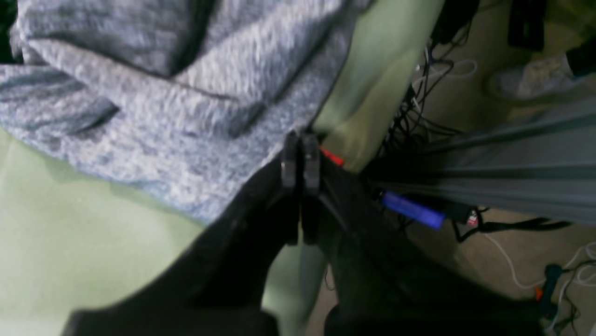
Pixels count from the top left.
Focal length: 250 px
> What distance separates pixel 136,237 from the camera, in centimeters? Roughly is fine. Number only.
15
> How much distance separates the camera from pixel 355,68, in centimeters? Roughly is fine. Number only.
13
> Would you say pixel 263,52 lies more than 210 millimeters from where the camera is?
no
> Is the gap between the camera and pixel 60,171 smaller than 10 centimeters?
no
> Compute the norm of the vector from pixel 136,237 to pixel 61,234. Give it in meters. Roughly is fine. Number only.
0.05
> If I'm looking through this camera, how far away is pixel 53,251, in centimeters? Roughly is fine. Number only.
15
